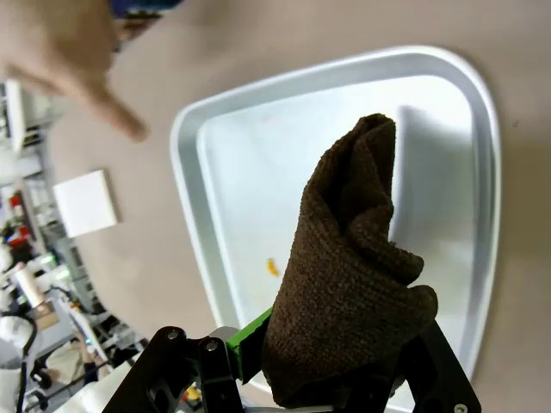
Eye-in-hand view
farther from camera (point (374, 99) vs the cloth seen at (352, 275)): point (374, 99)
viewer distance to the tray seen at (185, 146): 323 mm
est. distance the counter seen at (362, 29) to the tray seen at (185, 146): 214 mm
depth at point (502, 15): 127 mm
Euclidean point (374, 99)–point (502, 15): 111 mm
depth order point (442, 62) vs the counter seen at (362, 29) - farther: the counter seen at (362, 29)
